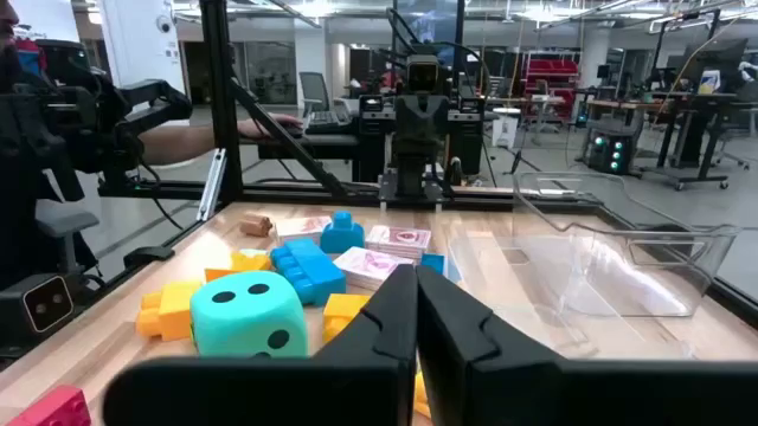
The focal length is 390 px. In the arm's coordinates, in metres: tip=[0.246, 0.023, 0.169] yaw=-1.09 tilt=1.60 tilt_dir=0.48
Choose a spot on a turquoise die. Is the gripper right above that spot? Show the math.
Turquoise die: at (249, 318)
Where the gripper would land: below the image
Offset right in the image ≈ -0.103 m
Offset up in the image ≈ 0.146 m
Image right, in the arm's axes = (cos(yaw), sin(yaw)) = (cos(-1.09), sin(-1.09)) = (0.462, -0.887)
Image up, in the arm's axes = (-sin(yaw), cos(yaw)) = (0.887, 0.462)
Move = offset right × image right + offset up × image up = -0.103 × (0.462, -0.887) + 0.146 × (0.887, 0.462) = (0.082, 0.159) m
Target = tip + move = (0.246, 0.023) + (0.082, 0.159) = (0.328, 0.182) m
Distance to move = √(0.082² + 0.159²) = 0.179 m
Lined up (within 0.02 m)? 0.179 ≥ 0.02, so no
